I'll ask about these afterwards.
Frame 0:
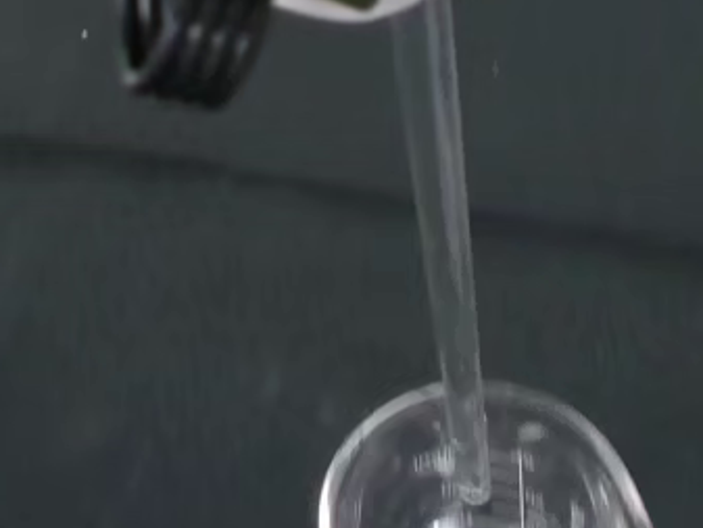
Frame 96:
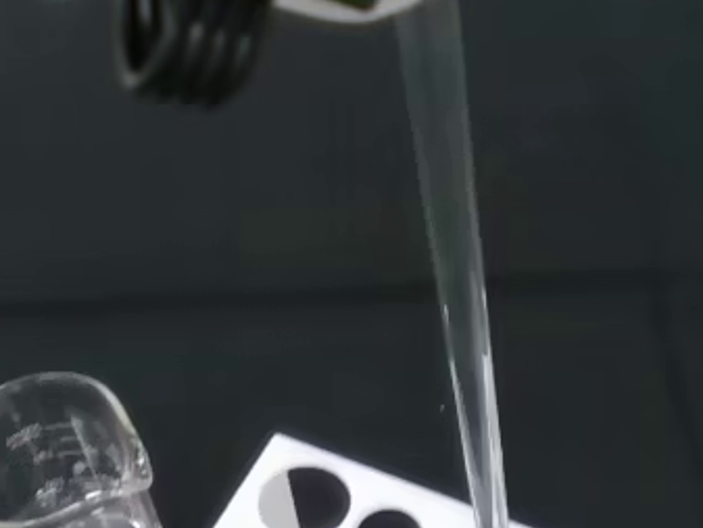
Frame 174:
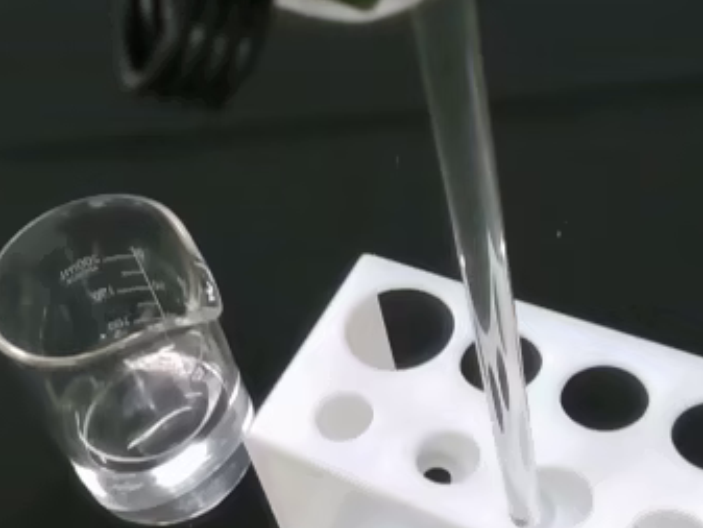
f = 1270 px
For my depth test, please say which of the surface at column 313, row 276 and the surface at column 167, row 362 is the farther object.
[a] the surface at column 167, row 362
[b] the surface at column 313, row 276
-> [b]
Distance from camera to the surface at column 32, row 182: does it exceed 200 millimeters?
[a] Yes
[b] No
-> [a]
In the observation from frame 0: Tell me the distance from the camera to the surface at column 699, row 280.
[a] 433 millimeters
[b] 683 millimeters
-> [a]
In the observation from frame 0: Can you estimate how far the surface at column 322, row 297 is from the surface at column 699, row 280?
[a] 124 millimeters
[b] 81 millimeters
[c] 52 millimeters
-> [a]
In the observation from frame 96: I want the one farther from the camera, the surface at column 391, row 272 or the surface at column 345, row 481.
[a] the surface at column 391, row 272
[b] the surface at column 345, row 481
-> [a]
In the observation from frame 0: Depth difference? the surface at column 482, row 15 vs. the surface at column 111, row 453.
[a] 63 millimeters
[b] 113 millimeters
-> [b]
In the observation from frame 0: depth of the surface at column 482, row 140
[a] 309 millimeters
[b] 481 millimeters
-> [b]
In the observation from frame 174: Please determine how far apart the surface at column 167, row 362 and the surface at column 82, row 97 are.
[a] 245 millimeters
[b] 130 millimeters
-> [a]
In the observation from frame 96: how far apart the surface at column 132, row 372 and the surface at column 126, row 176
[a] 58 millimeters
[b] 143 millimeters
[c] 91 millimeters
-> [b]
